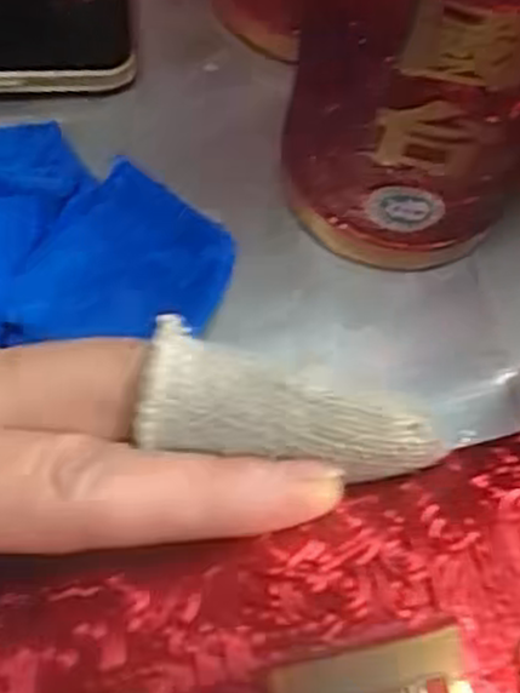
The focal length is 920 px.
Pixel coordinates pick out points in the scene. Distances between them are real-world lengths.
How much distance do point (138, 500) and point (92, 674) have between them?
2.7 centimetres

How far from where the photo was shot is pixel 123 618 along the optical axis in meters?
0.155

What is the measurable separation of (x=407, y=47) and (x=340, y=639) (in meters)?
0.148

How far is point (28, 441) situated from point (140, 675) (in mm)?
43

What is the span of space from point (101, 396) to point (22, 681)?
0.048 metres

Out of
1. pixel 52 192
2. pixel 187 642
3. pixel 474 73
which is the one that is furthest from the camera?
pixel 52 192

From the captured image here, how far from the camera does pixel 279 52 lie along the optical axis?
35.0cm

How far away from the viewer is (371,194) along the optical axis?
285 millimetres

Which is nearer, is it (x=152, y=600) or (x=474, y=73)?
(x=152, y=600)

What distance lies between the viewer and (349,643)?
0.144 m

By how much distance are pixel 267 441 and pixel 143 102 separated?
8.89 inches

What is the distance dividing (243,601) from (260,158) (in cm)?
22.4

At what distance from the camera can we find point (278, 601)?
15.0cm

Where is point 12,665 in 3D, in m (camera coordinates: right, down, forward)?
(-0.040, 0.051, 0.152)

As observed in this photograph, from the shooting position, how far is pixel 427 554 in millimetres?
151

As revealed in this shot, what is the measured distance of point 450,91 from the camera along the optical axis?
0.771ft

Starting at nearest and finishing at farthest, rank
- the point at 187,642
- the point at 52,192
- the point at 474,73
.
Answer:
the point at 187,642
the point at 474,73
the point at 52,192

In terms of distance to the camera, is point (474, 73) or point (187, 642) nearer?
point (187, 642)

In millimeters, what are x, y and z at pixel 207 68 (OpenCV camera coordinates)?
(-21, -111, 356)

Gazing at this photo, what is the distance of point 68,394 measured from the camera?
0.169 metres

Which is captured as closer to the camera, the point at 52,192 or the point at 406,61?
the point at 406,61

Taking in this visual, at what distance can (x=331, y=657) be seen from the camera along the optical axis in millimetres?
143

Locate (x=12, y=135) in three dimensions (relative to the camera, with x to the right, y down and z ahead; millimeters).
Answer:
(-90, -77, 328)
